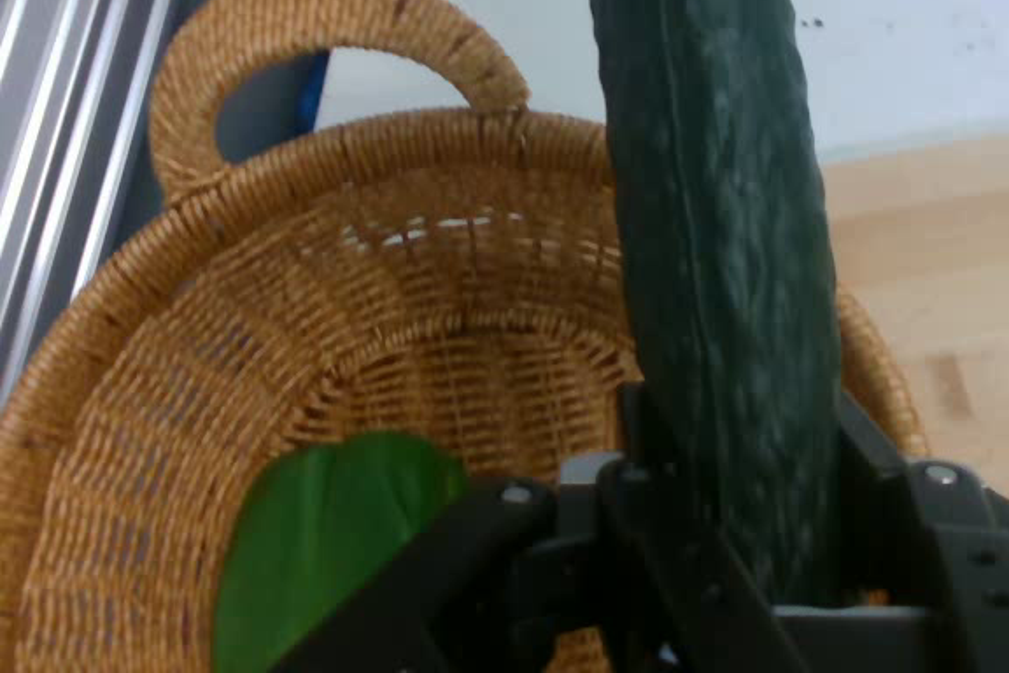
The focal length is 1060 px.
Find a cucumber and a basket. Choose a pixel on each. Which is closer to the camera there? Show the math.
Cucumber: at (729, 286), depth ≈ 14.2 cm
Basket: at (407, 270), depth ≈ 35.6 cm
Depths: 14.2 < 35.6
Closer to the camera: cucumber
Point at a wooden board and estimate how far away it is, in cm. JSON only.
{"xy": [978, 247], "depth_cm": 34.1}
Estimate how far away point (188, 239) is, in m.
0.314
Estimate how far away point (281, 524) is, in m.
0.289
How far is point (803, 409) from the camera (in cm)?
14.5
